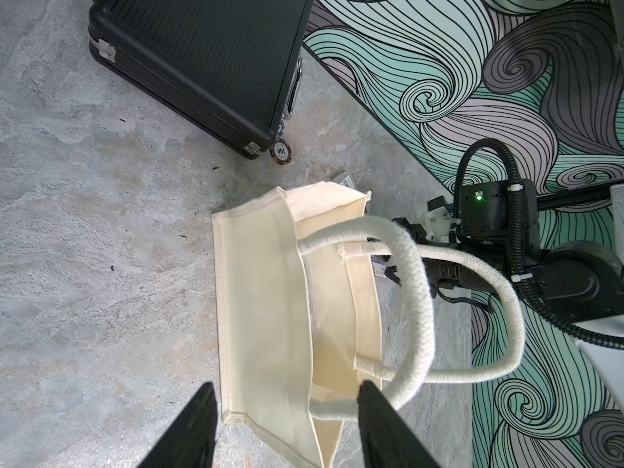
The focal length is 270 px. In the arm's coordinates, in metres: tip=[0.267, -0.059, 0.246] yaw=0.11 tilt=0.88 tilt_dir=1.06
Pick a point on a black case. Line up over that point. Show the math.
Black case: pixel (209, 52)
Going straight down, the gripper lands at: (158, 329)
Gap right in the image ≈ 0.015 m
Gap up in the image ≈ 0.292 m
Image right, in the arm's axes = (cos(yaw), sin(yaw)) = (cos(0.11), sin(0.11)) = (0.994, 0.110)
Image up, in the arm's axes = (-sin(yaw), cos(yaw)) = (-0.110, 0.994)
Move = gap right × image right + gap up × image up = 0.015 × (0.994, 0.110) + 0.292 × (-0.110, 0.994) = (-0.017, 0.292) m
Target = tip + move = (0.267, -0.059) + (-0.017, 0.292) = (0.250, 0.233) m
Length of the move = √((-0.017)² + 0.292²) = 0.292 m
Lined up to begin with (within 0.02 m)? 0.292 ≥ 0.02, so no
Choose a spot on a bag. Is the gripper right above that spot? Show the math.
Bag: pixel (296, 290)
Going straight down, the gripper lands at: (158, 329)
Gap right in the image ≈ 0.079 m
Gap up in the image ≈ 0.036 m
Image right, in the arm's axes = (cos(yaw), sin(yaw)) = (cos(0.11), sin(0.11)) = (0.994, 0.110)
Image up, in the arm's axes = (-sin(yaw), cos(yaw)) = (-0.110, 0.994)
Move = gap right × image right + gap up × image up = 0.079 × (0.994, 0.110) + 0.036 × (-0.110, 0.994) = (0.075, 0.044) m
Target = tip + move = (0.267, -0.059) + (0.075, 0.044) = (0.342, -0.015) m
Length of the move = √(0.075² + 0.044²) = 0.087 m
Lined up (within 0.02 m)? 0.087 ≥ 0.02, so no
